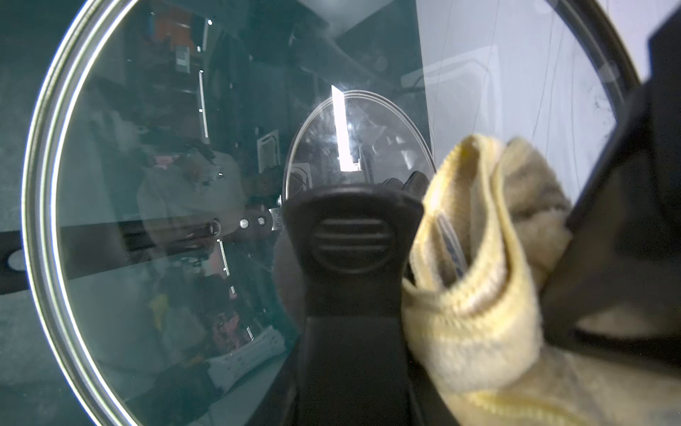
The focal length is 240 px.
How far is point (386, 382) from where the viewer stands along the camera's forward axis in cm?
6.4

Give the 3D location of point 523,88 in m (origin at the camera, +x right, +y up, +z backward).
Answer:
(0.376, 0.238, -0.501)

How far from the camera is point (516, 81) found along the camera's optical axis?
508mm

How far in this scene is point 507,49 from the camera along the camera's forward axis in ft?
1.699

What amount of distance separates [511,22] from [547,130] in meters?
0.233

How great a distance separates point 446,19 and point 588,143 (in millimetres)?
433

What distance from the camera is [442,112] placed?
63.3 cm

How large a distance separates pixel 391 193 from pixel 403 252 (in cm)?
1.6

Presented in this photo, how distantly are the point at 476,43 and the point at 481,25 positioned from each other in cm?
3.6

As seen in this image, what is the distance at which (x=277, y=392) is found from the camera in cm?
6.7

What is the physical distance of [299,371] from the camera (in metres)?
0.065

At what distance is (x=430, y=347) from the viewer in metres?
0.072

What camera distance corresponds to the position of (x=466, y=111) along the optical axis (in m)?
0.588

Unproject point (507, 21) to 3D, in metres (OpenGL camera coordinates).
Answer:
(0.352, 0.381, -0.515)

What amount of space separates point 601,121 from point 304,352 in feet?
2.000

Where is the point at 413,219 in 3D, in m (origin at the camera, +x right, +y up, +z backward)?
(0.019, -0.002, -0.066)

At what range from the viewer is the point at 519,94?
0.507 m
